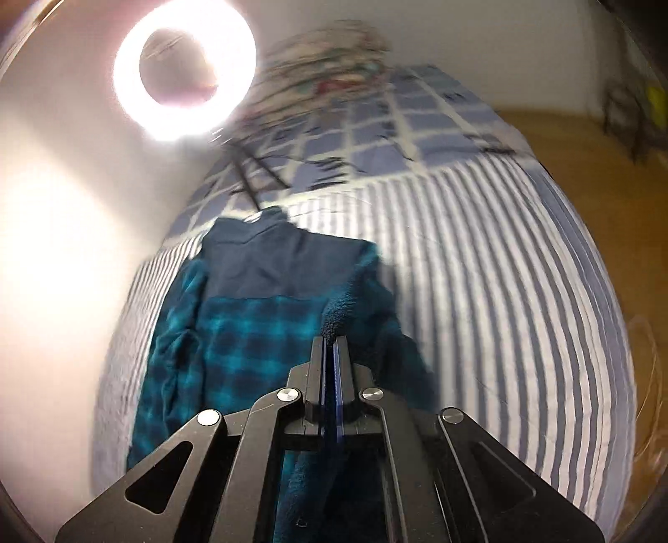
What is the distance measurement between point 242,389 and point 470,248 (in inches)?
12.03

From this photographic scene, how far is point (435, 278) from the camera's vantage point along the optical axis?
0.887ft

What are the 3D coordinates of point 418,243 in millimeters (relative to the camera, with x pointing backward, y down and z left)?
(-304, -51, -110)

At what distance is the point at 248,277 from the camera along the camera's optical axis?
35.1 cm

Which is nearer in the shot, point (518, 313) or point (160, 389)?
point (518, 313)

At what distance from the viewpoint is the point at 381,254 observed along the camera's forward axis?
31.9cm

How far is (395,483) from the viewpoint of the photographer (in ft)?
0.143

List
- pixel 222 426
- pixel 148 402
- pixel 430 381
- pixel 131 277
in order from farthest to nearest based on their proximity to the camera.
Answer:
pixel 131 277
pixel 148 402
pixel 430 381
pixel 222 426

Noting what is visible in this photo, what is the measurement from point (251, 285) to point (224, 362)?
0.109m

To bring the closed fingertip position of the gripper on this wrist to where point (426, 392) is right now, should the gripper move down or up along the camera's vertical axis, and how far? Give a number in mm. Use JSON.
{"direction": "down", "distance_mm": 55}

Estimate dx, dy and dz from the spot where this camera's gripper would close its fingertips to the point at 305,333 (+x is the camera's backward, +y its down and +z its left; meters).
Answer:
(-0.139, 0.014, 0.026)

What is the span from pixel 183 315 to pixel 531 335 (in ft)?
1.455

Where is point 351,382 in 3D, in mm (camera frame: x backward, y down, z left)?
(-87, 34, -8)

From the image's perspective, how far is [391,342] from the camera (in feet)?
0.665

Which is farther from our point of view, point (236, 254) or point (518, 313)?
point (236, 254)

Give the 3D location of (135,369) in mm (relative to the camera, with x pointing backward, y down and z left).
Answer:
(-376, 161, 373)

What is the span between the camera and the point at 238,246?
0.401 metres

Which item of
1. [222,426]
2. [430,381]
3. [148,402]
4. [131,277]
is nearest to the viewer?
[222,426]

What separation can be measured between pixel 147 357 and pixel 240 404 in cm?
27.1

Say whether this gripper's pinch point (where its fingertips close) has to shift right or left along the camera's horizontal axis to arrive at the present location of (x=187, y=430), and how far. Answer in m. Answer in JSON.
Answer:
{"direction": "left", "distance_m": 0.041}

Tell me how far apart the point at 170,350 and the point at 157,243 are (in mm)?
489

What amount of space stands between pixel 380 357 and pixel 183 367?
0.865ft

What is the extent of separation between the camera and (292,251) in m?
0.345

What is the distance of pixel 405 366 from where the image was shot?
0.196 meters

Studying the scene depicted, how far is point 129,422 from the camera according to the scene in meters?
0.312

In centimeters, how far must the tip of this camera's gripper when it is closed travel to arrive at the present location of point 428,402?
12.4

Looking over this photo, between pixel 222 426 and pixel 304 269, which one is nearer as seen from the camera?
pixel 222 426
